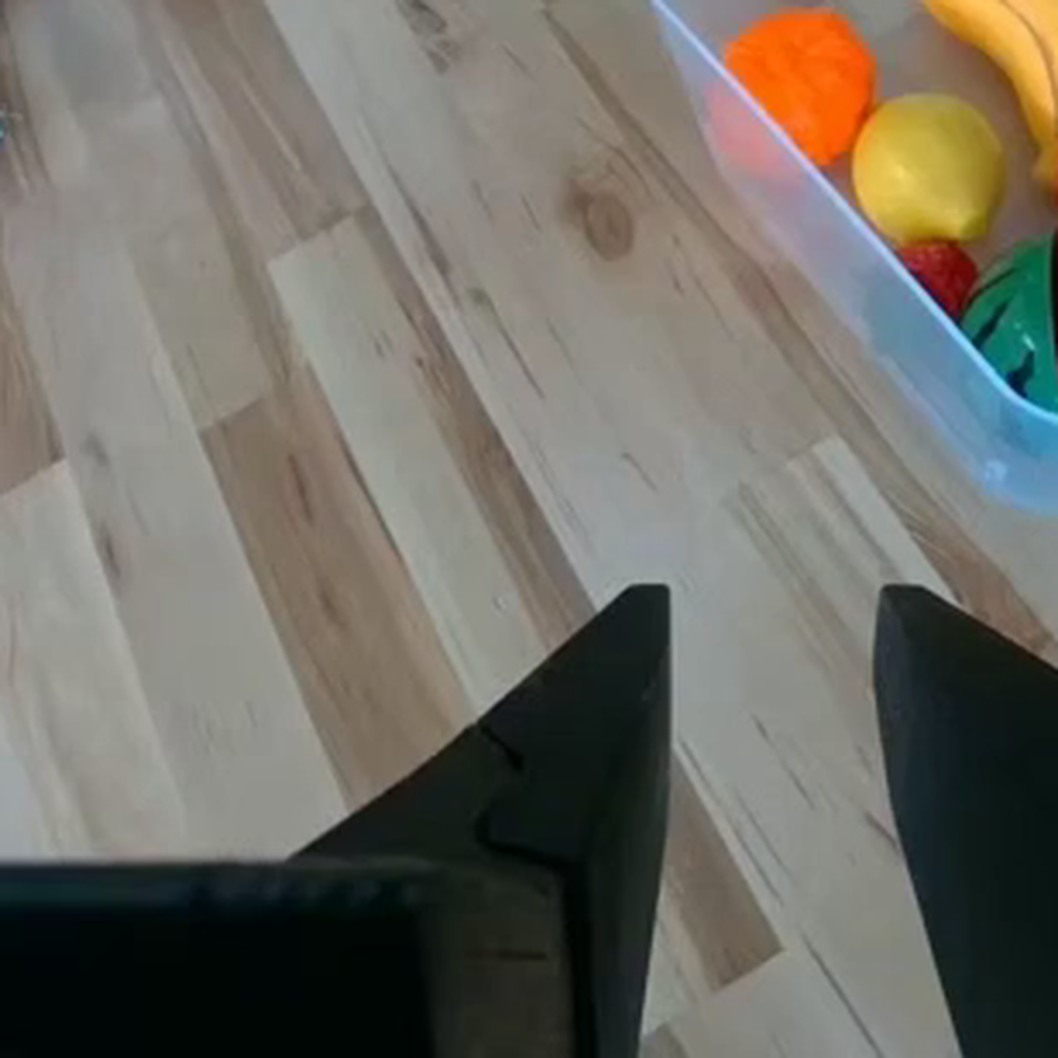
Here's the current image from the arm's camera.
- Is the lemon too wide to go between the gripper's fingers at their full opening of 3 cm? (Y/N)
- Y
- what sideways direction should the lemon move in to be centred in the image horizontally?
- left
